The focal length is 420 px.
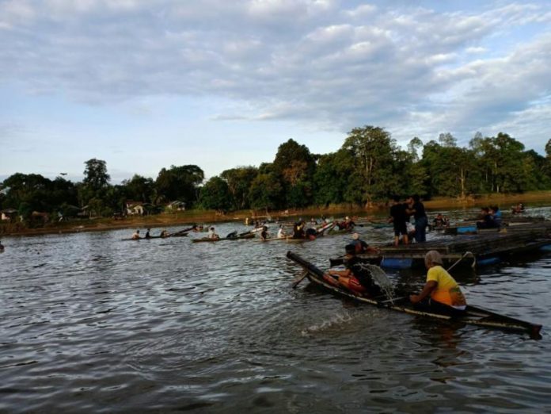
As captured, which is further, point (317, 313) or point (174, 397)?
point (317, 313)

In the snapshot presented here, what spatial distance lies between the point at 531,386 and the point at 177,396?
5733 mm

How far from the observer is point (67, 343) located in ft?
35.9

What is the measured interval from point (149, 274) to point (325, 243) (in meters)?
13.3

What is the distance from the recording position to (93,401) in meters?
7.39

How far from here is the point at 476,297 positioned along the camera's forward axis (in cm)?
1277

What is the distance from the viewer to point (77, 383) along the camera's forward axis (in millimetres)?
8266

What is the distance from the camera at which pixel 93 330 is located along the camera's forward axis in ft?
39.2

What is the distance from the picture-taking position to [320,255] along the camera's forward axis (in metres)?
24.2

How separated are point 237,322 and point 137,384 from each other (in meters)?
3.91

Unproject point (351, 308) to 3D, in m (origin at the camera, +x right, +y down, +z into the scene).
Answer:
(2.19, 2.90, 12.17)

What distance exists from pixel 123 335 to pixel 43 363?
201 cm

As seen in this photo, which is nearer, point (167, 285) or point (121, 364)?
point (121, 364)

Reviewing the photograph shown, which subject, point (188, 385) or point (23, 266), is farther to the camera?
point (23, 266)

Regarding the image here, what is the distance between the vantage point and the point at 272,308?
41.6ft

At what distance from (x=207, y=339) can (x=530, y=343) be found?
22.9 feet

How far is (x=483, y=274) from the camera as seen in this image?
1627cm

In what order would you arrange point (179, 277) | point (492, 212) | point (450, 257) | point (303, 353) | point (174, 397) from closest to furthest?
1. point (174, 397)
2. point (303, 353)
3. point (450, 257)
4. point (179, 277)
5. point (492, 212)

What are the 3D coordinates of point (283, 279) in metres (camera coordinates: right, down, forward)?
(0.34, 3.00, 17.55)

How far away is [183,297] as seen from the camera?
15328 mm

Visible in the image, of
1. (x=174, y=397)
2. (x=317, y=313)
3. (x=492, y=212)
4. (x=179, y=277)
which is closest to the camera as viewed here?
(x=174, y=397)

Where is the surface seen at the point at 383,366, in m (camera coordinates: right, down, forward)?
(2.00, 2.94, 7.85)

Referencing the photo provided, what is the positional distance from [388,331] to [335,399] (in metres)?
3.52
